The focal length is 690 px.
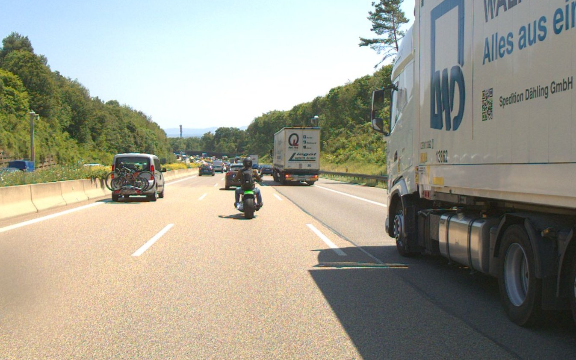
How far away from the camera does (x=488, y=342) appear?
5.98 meters

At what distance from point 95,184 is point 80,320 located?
2387 centimetres

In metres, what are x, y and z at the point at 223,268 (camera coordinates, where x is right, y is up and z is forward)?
(-0.92, -1.19, 9.77)

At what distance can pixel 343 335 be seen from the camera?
617 cm

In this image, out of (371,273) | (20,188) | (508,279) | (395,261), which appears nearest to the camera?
(508,279)

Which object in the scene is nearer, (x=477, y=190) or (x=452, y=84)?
(x=477, y=190)

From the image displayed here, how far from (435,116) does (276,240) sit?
4883 millimetres

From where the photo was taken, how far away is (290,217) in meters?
19.2

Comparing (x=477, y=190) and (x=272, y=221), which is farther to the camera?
(x=272, y=221)

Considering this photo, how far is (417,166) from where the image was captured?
10.7 meters

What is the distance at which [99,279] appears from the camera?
28.7 ft

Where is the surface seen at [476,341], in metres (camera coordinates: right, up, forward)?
(1.59, -1.31, 5.97)

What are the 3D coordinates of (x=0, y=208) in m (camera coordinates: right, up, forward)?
(-7.43, -0.71, 17.53)

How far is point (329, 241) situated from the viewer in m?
13.4

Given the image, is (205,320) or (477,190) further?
(477,190)

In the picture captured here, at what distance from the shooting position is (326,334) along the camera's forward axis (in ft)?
20.2

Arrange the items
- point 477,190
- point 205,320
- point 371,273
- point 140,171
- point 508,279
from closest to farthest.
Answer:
point 205,320 → point 508,279 → point 477,190 → point 371,273 → point 140,171

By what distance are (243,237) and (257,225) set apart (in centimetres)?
273

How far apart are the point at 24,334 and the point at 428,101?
6406 millimetres

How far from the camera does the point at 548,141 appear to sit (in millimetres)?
6131

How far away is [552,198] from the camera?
6.21 metres

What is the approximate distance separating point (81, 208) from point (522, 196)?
58.8 feet

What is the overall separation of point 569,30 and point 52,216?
53.0ft
